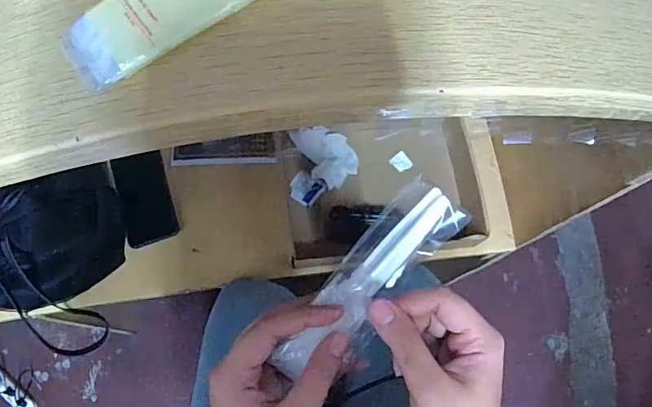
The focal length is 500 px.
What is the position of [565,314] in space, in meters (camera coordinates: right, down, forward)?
(0.675, 0.279, 1.261)

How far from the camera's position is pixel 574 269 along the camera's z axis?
1.31m

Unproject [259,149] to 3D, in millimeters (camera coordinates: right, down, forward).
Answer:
(-97, -83, 744)

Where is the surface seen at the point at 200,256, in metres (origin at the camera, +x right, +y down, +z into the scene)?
(-0.172, 0.071, 0.672)

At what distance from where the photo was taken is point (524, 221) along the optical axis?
27.29 inches

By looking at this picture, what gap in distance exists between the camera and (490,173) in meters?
0.75

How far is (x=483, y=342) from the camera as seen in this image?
0.28m

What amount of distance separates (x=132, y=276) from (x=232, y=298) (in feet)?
0.48

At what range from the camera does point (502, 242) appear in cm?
73.1

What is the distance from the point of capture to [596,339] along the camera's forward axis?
1228 millimetres

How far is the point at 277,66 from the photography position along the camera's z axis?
242 millimetres

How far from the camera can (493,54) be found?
9.95 inches

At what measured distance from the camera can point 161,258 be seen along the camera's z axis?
66.8 cm
